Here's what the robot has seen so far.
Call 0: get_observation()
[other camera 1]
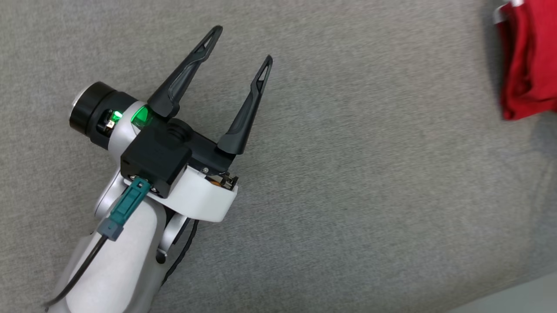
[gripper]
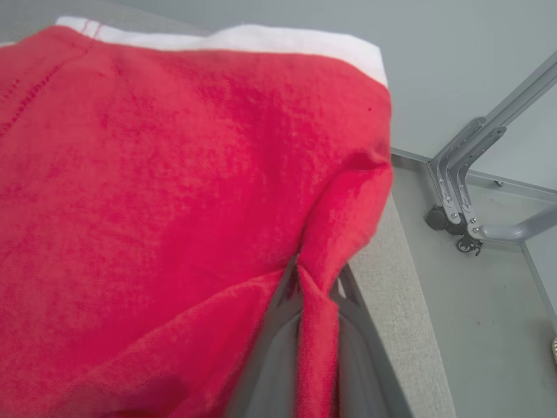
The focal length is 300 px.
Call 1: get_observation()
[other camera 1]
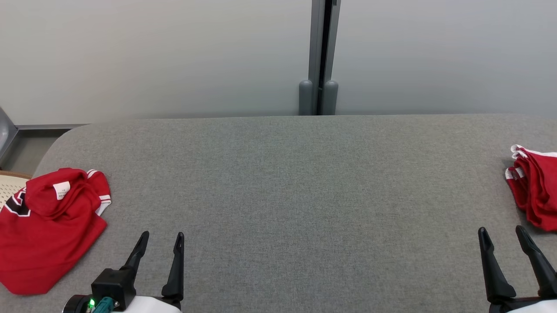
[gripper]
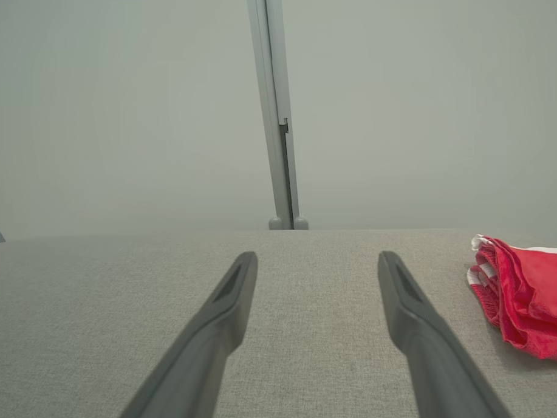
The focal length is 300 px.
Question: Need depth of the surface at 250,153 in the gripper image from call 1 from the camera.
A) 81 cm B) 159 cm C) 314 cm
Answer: A)

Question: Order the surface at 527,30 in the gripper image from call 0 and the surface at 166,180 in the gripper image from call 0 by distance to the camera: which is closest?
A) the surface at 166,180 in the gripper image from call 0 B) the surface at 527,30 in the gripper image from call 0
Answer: A)

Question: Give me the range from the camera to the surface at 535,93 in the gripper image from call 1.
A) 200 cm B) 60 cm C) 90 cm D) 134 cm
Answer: B)

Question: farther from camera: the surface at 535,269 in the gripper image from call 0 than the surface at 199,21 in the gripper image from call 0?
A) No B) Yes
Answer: B)

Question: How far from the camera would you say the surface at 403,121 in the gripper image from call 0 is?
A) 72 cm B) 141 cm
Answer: A)

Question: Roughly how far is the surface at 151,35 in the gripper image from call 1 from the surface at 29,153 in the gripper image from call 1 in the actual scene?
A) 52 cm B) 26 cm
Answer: A)

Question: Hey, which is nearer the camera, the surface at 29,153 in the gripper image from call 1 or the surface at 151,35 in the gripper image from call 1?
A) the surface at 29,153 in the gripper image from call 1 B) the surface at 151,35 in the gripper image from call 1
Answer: B)

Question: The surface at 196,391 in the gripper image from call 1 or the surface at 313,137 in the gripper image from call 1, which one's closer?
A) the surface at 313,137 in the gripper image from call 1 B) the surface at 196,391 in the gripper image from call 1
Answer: B)

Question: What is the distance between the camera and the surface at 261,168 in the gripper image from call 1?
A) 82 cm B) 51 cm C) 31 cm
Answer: A)

